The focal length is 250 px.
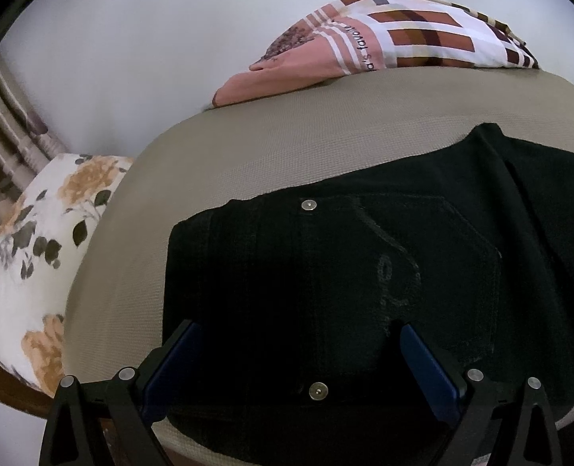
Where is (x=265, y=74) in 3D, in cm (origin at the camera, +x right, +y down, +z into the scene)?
(-4.2, -28.4, 37.1)

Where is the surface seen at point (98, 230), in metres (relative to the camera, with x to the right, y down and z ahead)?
(-0.374, -0.014, 0.379)

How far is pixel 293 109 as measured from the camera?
13.34 inches

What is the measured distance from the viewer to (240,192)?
0.257 m

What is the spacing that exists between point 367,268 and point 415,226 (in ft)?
0.141

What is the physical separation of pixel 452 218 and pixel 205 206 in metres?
0.242

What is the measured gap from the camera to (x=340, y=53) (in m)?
0.310

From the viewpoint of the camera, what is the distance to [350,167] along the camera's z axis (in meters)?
0.219

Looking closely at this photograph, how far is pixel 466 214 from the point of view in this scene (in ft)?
0.437

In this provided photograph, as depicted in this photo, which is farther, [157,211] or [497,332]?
[157,211]

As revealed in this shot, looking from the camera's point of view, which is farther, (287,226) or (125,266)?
(125,266)

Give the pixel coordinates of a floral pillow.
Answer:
(41,253)

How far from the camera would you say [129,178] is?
451 mm

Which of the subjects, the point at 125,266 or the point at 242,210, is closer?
the point at 242,210

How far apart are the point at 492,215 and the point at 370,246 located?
0.315 ft

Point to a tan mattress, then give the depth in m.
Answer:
(299, 142), 0.275 m

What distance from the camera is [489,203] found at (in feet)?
0.428

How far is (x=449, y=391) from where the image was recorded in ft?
0.180

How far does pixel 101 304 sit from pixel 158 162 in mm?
287
